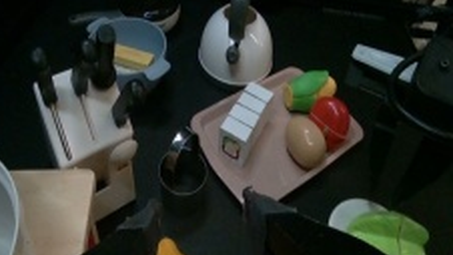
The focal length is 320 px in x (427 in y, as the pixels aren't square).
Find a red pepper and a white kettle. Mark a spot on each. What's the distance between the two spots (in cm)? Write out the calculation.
Red pepper: at (331, 113), depth ≈ 41.4 cm
White kettle: at (233, 43), depth ≈ 46.5 cm
Gap across the image ≈ 15.0 cm
Depth gap = 46.5 - 41.4 = 5.1 cm
Total distance = √(gap across the image² + depth gap²) = √(15.0² + 5.1²) = 15.8 cm
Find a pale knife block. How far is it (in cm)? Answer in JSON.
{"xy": [77, 111], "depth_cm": 27.8}
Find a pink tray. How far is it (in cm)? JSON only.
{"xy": [261, 163], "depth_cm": 41.7}
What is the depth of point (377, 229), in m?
0.331
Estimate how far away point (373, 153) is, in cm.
43.5
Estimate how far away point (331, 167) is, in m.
0.420
